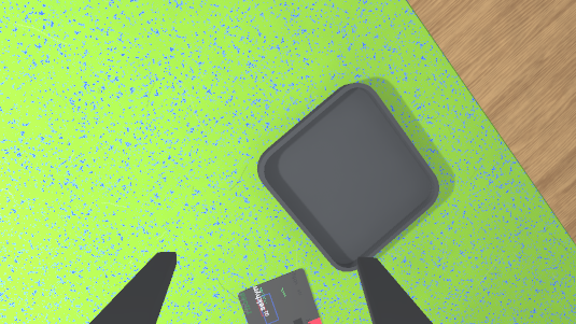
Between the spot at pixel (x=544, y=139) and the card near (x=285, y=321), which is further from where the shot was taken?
spot at pixel (x=544, y=139)
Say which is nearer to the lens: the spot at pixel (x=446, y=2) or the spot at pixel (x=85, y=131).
spot at pixel (x=85, y=131)
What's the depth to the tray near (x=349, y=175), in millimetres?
318
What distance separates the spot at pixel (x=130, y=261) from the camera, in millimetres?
294
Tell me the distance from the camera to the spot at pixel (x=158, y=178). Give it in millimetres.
291
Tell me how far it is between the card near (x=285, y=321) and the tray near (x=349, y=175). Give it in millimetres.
123
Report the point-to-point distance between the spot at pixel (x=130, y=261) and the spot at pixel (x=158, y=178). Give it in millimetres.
63
